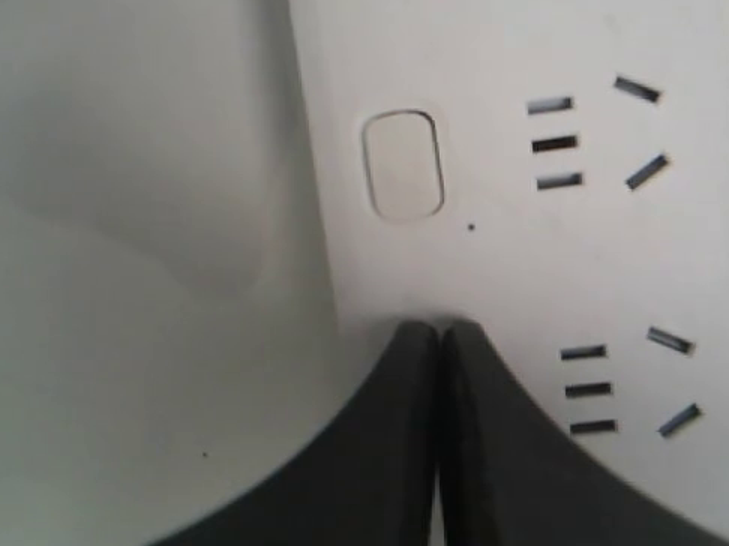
Q: Is the target, the strip, left or right of where the fingers are?
A: Right
Q: Estimate the distance between the fingertips and the bare switch. Give it in inches.
A: 1.6 inches
Q: I need the approach-axis distance from the fingertips to the strip. Give it in inches.
A: 0.4 inches
Q: Where does the strip lie vertically with respect to the gripper's line of approach, according to the wrist camera? Give it in inches.
A: 1.0 inches up
